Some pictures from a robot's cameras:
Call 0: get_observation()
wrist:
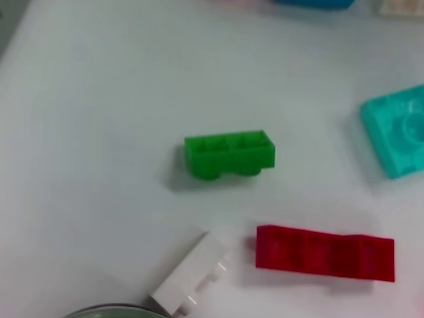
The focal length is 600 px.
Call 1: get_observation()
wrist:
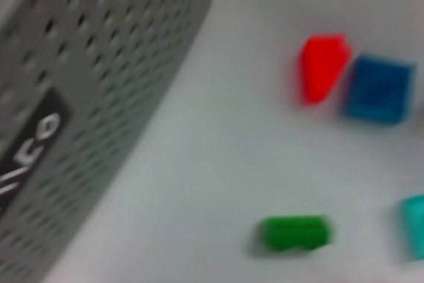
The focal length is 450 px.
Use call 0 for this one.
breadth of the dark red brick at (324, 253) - 1.6 cm
